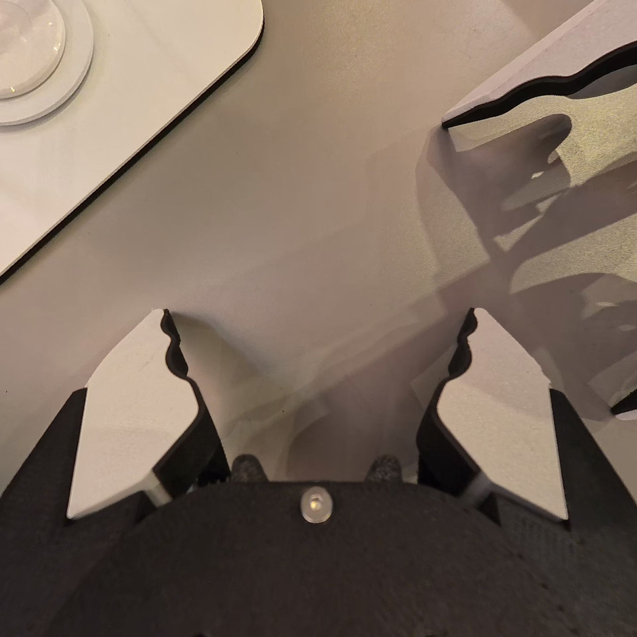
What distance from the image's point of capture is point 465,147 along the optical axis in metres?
0.139

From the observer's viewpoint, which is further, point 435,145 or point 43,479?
point 435,145

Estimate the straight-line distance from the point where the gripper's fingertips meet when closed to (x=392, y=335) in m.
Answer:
0.043

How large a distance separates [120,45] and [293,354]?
7.33 inches

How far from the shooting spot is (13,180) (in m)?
0.137

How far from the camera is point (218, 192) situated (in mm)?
138

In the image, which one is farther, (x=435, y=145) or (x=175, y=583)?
(x=435, y=145)

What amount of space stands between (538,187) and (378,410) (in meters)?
0.139

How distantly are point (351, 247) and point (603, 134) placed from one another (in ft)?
0.471

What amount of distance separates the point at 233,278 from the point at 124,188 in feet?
0.238

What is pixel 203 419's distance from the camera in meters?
0.068

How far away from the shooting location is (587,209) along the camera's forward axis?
134 millimetres

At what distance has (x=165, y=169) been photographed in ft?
0.451

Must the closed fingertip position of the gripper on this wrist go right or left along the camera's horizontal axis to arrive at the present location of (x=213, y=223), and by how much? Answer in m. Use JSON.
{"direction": "left", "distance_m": 0.054}

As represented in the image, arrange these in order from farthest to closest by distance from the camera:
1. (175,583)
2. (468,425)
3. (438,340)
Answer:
(438,340) > (468,425) > (175,583)

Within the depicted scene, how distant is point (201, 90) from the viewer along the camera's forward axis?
135mm

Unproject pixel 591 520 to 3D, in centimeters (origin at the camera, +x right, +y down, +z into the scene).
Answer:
(5.1, 3.8, 5.0)

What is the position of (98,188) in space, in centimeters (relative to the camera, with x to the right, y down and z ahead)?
(-11.2, -6.6, 13.6)

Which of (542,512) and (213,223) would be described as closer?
(542,512)

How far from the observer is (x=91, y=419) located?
0.223 ft

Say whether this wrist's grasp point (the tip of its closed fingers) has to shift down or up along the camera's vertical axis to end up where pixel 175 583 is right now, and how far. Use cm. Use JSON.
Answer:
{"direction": "down", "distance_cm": 5.1}

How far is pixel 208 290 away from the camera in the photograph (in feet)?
0.439

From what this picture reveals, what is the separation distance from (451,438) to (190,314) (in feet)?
0.399

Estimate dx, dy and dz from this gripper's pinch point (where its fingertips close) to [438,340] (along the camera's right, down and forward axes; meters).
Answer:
(0.058, 0.022, -0.012)

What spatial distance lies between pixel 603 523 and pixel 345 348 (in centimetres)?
9.4

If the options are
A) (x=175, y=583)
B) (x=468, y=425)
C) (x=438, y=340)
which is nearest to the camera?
(x=175, y=583)

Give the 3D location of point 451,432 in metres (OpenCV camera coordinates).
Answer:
(0.032, 0.028, 0.065)
